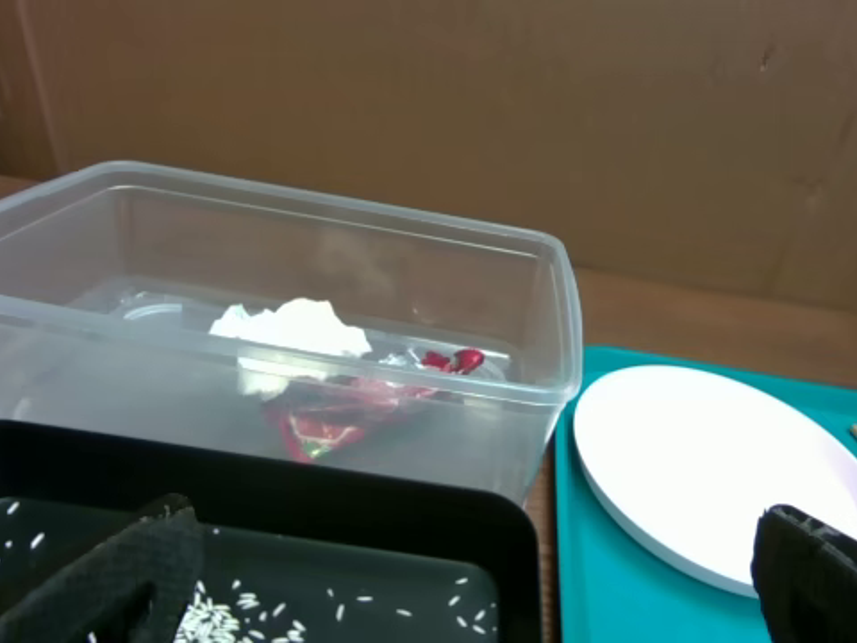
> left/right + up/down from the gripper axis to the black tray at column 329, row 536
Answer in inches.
Move the gripper 2.8 in to the left and 5.6 in down.
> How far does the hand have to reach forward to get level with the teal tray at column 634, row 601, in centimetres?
12.1 cm forward.
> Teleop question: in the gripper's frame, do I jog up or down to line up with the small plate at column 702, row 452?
Go down.
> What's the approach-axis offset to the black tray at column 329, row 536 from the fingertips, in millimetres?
Still 133 mm.
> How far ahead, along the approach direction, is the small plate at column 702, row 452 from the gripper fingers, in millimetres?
230 mm more.
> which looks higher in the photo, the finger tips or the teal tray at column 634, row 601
In the photo, the finger tips appear higher than the teal tray at column 634, row 601.
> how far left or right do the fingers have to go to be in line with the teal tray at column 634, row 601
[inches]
3.0 in to the right, approximately.
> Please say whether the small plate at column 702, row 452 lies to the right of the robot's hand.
yep
